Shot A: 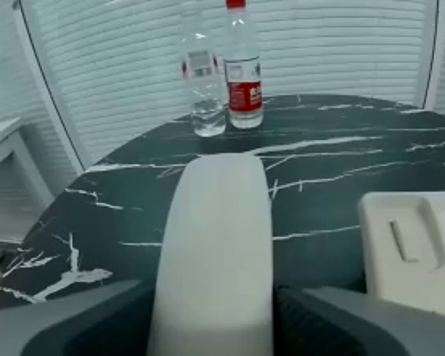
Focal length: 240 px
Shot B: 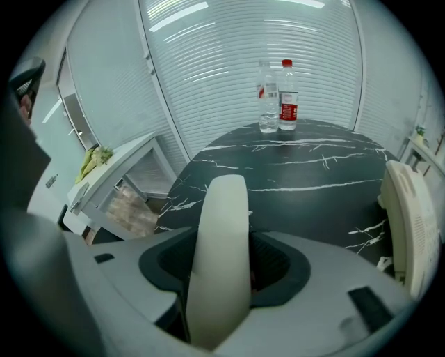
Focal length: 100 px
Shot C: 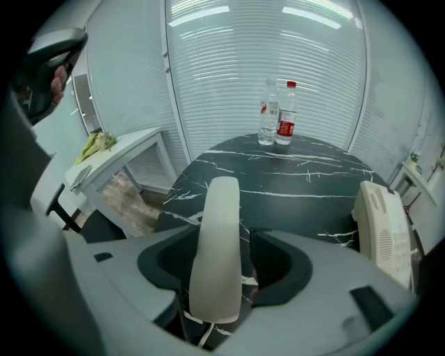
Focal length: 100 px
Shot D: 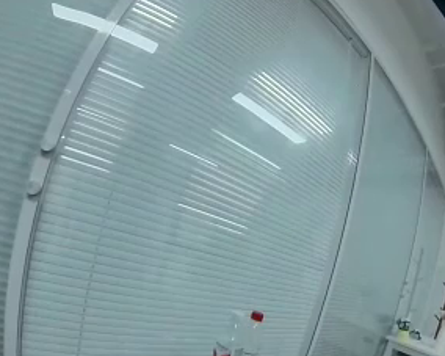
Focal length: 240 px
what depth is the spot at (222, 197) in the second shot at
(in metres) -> approx. 0.111 metres
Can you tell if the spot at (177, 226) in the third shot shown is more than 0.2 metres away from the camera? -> no
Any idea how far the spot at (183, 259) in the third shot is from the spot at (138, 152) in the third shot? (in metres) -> approx. 0.613 metres
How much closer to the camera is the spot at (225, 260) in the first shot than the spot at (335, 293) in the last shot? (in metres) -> 0.804 metres
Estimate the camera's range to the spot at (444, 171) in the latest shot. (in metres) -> approx. 1.966 metres
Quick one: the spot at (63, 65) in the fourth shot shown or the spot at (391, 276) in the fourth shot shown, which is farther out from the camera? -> the spot at (391, 276) in the fourth shot shown
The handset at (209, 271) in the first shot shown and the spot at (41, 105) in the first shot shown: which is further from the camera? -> the spot at (41, 105) in the first shot shown
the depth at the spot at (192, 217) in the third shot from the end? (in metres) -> approx. 0.140 metres
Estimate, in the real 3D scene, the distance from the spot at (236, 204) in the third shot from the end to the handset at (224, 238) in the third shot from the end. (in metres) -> approx. 0.035 metres
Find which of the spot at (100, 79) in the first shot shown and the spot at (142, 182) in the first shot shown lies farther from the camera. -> the spot at (100, 79) in the first shot shown
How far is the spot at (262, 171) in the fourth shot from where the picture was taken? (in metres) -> approx. 0.776 metres
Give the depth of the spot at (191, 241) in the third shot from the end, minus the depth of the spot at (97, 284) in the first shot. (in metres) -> -0.126 metres
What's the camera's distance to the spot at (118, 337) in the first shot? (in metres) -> approx. 0.077 metres
